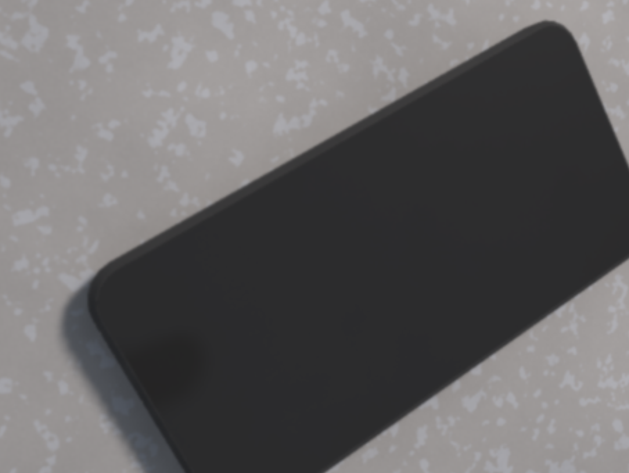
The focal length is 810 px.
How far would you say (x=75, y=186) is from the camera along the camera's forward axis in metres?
0.202

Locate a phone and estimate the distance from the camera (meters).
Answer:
(371,269), 0.221 meters

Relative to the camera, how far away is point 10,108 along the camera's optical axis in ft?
0.644

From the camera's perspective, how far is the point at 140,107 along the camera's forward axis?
0.207m

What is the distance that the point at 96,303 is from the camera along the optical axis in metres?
0.196

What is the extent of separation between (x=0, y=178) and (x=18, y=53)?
0.099 feet

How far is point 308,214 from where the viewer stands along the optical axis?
0.703 ft

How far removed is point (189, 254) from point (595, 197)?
0.410 feet

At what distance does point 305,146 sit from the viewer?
0.223 m

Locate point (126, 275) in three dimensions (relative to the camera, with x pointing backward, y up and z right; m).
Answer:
(-0.198, -0.009, -0.046)

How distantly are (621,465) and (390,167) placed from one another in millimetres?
128

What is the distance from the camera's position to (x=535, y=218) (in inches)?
9.40

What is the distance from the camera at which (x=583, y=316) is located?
0.837ft

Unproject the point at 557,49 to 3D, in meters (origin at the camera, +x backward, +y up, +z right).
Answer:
(-0.241, 0.055, 0.071)
